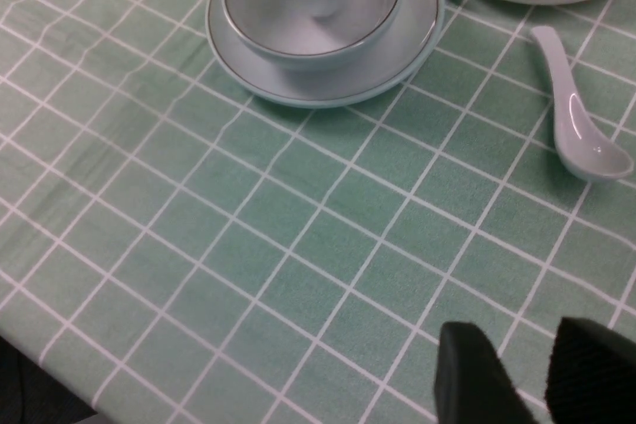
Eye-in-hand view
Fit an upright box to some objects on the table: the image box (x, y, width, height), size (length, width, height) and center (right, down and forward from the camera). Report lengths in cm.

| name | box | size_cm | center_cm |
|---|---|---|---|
| white ceramic spoon | [530, 26, 104, 156] | [13.3, 3.9, 1.6] | [17.3, -7.7, 38.0] |

